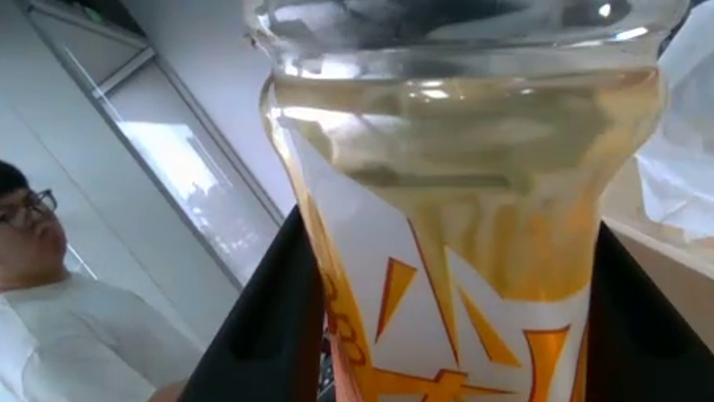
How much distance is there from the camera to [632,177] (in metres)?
0.672

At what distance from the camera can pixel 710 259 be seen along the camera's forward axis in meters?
0.415

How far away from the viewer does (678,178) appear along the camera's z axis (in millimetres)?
482

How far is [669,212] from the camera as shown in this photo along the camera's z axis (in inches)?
18.86

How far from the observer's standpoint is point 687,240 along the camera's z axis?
453 millimetres

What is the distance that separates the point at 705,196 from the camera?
452 millimetres
